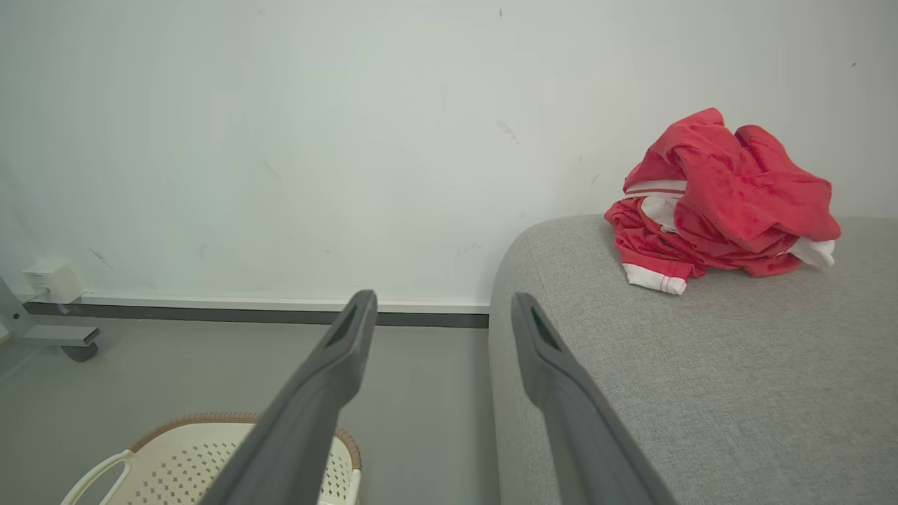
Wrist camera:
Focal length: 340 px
Q: Could the gripper sweep through the whole left half of the photo and hit the basket @ (x=176, y=460)?
A: yes
Q: Say the basket @ (x=176, y=460) is blown rightward. Does it drift toward the edge or the middle of the image?
A: the middle
Q: Where should a highlight box go to cover the red garment @ (x=753, y=204), right or left?
A: right
Q: If I poke the red garment @ (x=753, y=204) on its right side, will it slide toward the centre of the photo?
A: yes
